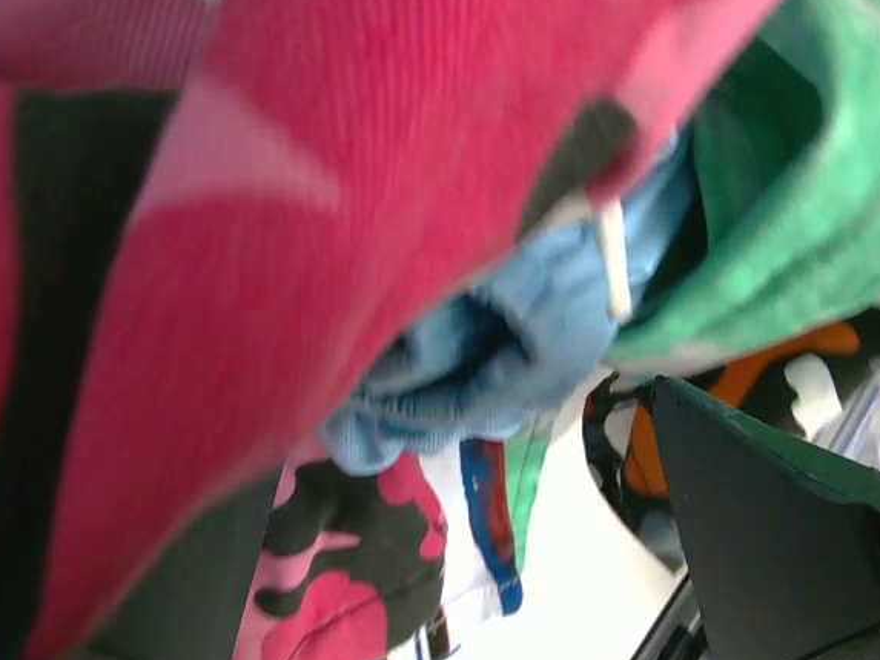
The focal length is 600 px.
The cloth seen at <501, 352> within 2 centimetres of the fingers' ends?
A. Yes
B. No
B

